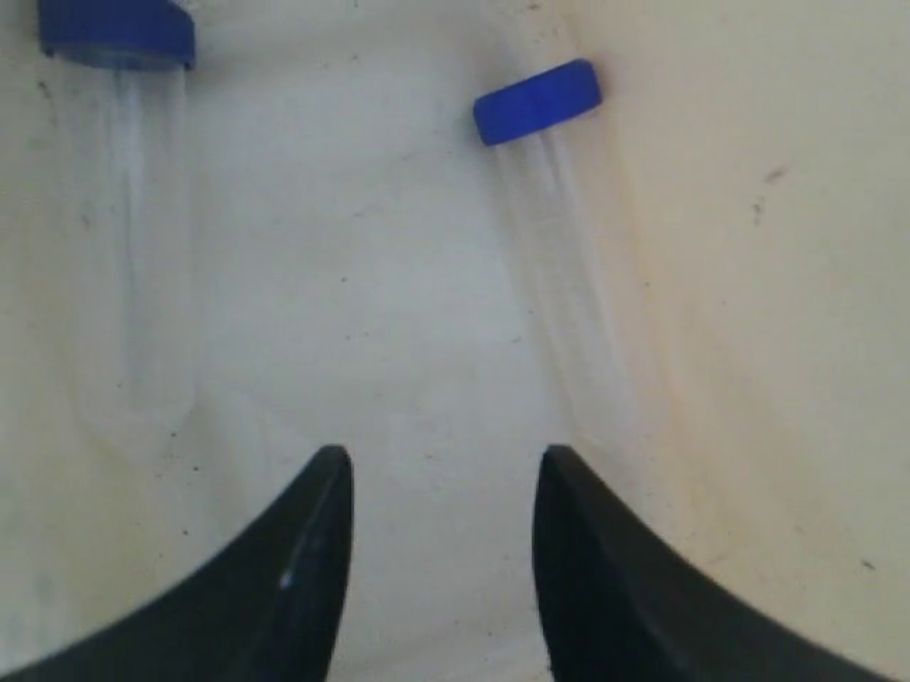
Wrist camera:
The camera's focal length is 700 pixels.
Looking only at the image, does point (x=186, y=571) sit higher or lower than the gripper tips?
lower
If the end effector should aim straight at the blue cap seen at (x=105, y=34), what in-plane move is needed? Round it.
8 centimetres left, 7 centimetres up
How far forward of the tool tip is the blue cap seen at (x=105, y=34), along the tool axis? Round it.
7 centimetres
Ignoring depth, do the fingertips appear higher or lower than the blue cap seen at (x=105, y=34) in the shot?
lower
